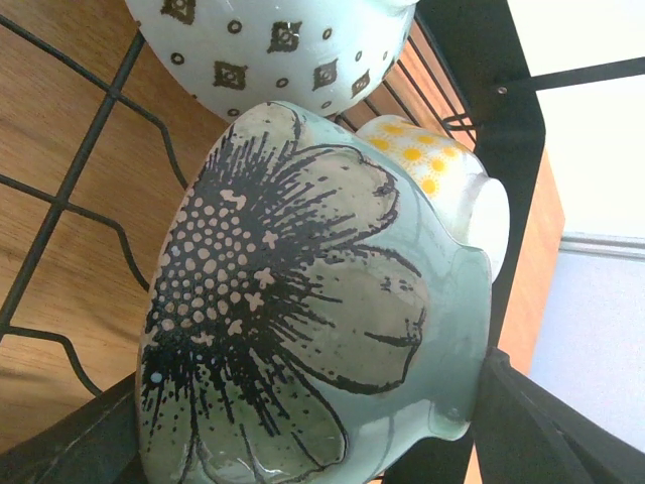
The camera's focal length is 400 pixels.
Where along the depth axis is the spot at pixel (371, 272), counting from the camera?
7.6 centimetres

How much distance separates the camera from the diamond-patterned bowl at (282, 50)?
11.2 centimetres

Could you estimate how far the green bowl at (303, 282) is from the camera?
7.5 centimetres

Distance of the yellow-dotted bowl at (424, 161) from the lens?
16.8 centimetres

Please report the distance between the lens and the spot at pixel (492, 249).
18.9 centimetres

Depth to the spot at pixel (424, 325), please.
7.7 centimetres

Is the spot at pixel (572, 389) further back in the scene than the spot at pixel (491, 26)?
yes

How far does the spot at pixel (70, 184) lie from the point of view of this shot?
10.5 centimetres

